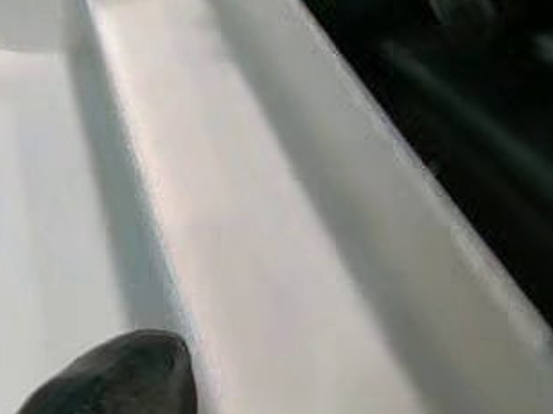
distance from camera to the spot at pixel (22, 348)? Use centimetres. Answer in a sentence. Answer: The camera is separated from the spot at pixel (22, 348) by 14 cm.
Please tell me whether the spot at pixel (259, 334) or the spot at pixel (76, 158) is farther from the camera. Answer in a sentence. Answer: Seen from the camera, of the spot at pixel (259, 334) and the spot at pixel (76, 158) the further one is the spot at pixel (76, 158).
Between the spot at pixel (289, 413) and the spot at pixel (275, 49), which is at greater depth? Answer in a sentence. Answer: From the camera's viewpoint, the farther of the spot at pixel (289, 413) and the spot at pixel (275, 49) is the spot at pixel (275, 49).
